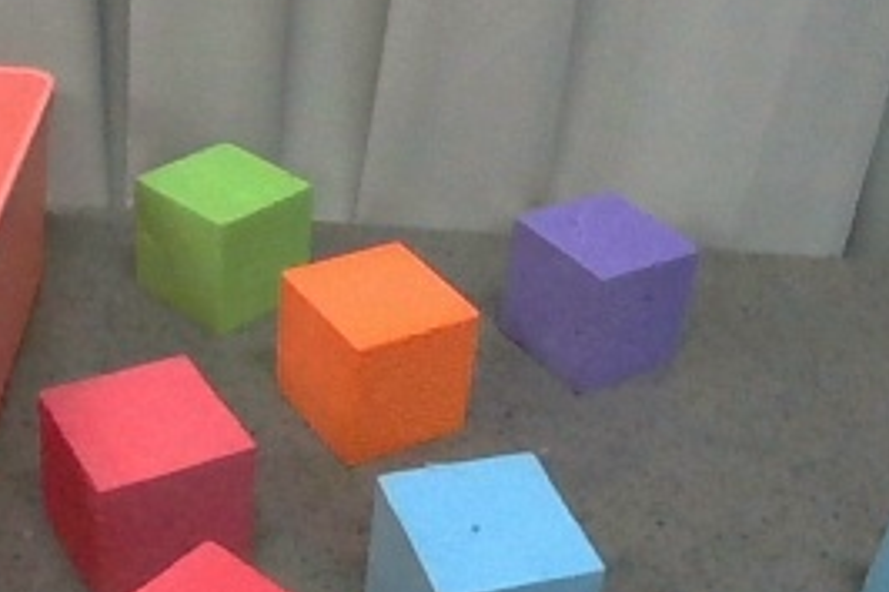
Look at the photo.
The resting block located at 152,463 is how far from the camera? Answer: 45.5 cm
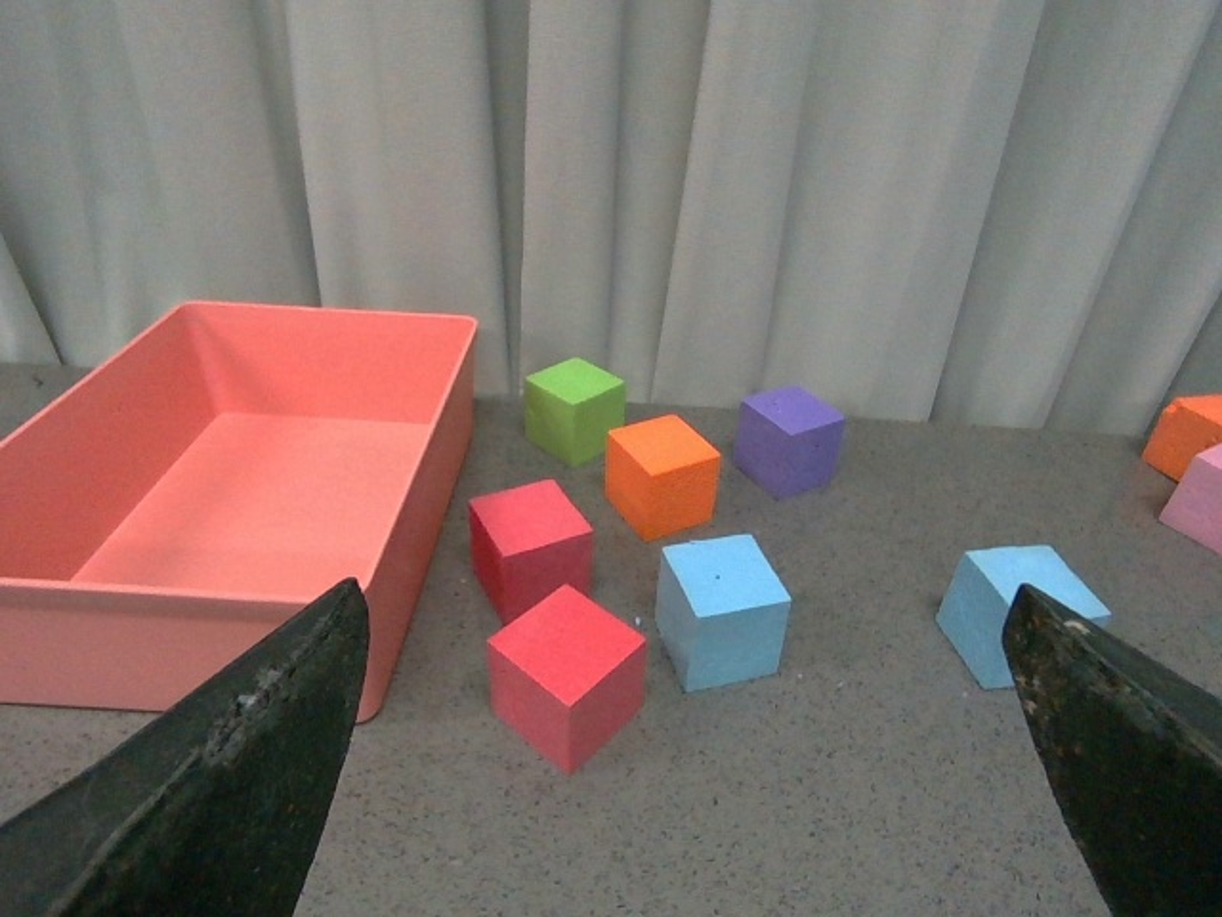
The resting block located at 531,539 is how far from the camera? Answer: 45.6 cm
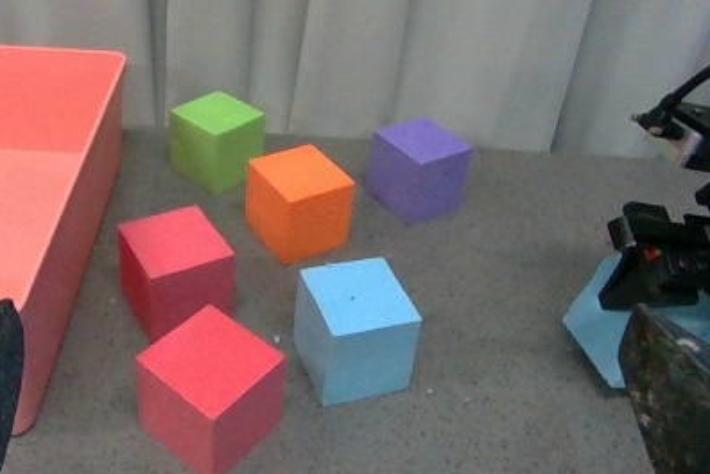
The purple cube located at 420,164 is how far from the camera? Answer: 57.2 cm
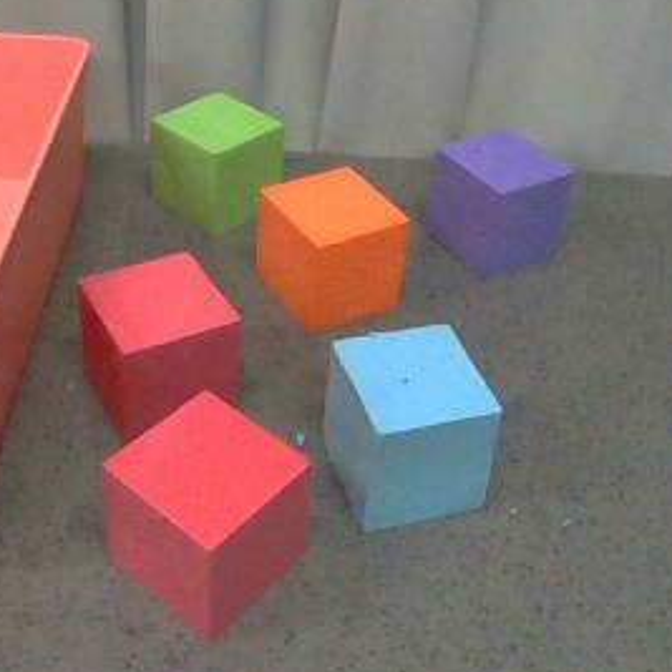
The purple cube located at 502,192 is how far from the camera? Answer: 57.4 cm
